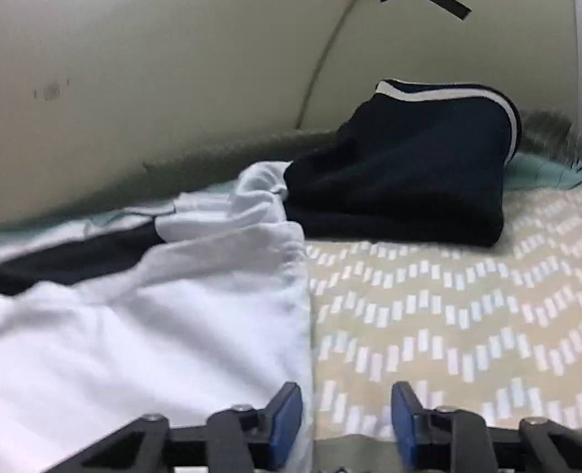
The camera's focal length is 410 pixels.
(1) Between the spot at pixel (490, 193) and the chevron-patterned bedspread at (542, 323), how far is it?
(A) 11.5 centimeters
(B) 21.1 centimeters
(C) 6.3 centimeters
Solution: A
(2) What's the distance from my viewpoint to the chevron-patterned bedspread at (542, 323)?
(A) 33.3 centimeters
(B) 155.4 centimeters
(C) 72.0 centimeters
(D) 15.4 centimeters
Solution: D
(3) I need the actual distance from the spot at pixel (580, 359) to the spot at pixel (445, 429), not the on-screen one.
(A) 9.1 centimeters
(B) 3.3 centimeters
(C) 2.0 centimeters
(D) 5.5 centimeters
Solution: A
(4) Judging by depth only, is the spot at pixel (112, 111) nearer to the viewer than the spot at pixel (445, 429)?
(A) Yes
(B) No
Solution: B
